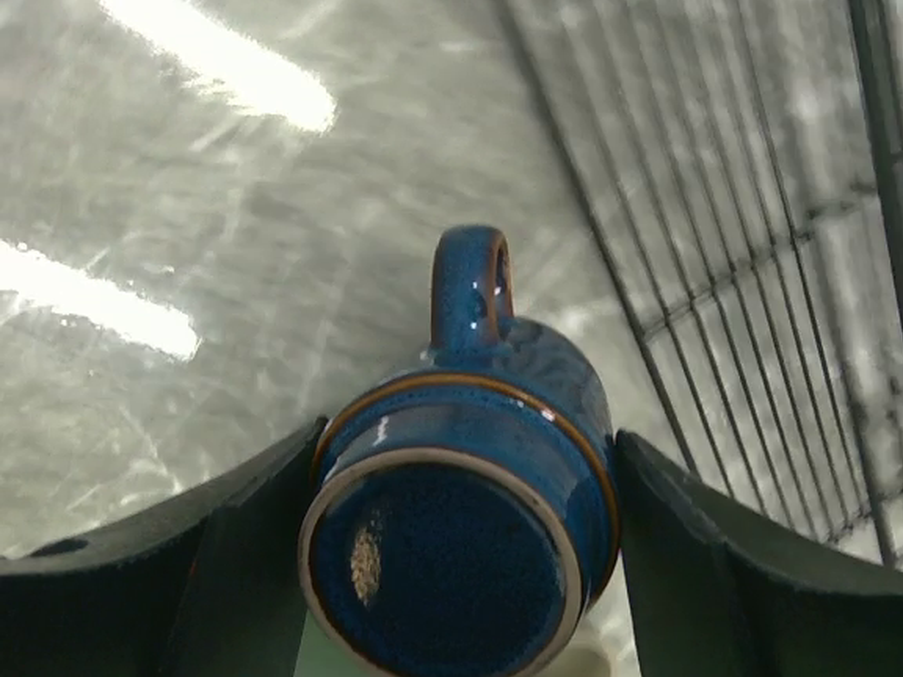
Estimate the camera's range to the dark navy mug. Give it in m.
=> 0.101
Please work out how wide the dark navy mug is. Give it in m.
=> 0.059
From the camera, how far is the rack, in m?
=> 0.330
